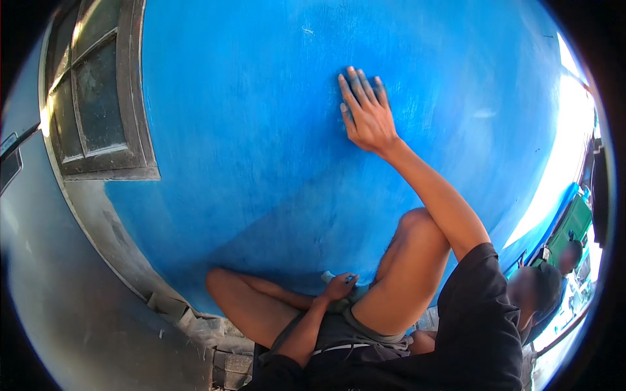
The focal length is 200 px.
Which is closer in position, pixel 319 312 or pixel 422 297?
pixel 422 297

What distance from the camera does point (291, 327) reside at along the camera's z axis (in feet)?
1.47

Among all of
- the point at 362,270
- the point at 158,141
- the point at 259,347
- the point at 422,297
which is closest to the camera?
the point at 422,297

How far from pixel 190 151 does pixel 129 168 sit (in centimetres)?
25.1

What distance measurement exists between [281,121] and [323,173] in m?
0.14

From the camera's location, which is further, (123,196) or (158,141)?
(123,196)

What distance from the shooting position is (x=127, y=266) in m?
0.73

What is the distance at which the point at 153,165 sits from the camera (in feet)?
1.38

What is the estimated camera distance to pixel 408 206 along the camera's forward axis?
48.4cm

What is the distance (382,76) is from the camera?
1.004 ft

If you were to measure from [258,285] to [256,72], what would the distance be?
55.6 cm

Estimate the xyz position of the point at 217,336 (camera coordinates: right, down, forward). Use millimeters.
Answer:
(-449, 735, 803)

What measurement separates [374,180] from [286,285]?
465 millimetres

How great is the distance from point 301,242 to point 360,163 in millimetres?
280

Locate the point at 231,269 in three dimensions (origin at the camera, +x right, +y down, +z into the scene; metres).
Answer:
(-0.248, 0.254, 0.640)

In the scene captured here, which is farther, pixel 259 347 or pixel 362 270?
pixel 362 270

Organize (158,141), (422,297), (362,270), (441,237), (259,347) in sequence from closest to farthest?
(441,237), (422,297), (158,141), (259,347), (362,270)

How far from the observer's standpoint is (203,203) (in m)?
0.48

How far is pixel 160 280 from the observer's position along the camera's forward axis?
2.525 ft

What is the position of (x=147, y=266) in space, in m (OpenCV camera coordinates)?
(-0.742, 0.332, 0.711)

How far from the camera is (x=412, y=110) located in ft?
1.12

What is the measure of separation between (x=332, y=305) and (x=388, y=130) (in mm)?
505

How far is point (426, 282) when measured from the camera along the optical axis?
0.28 meters
